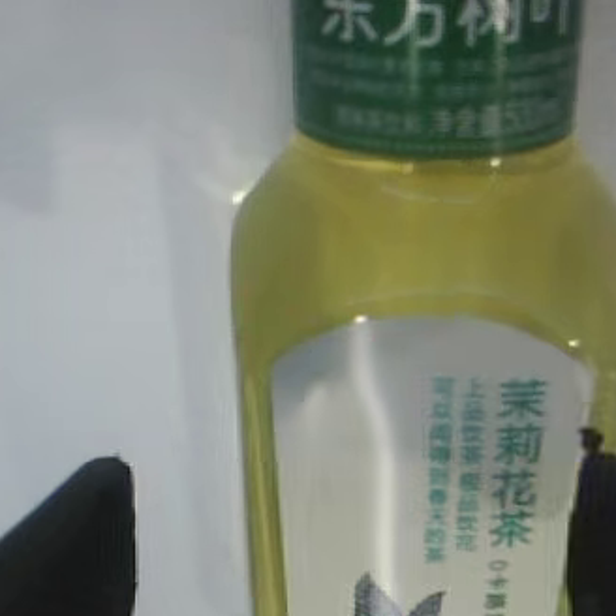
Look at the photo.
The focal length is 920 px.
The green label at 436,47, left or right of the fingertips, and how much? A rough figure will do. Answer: 1 centimetre right, approximately.
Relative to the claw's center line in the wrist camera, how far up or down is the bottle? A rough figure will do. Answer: Should be 3 centimetres up.
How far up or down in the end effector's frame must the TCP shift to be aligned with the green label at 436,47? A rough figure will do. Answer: Go 6 centimetres up.
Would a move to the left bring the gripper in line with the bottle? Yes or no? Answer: No.
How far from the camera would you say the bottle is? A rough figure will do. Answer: It's about 12 centimetres away.
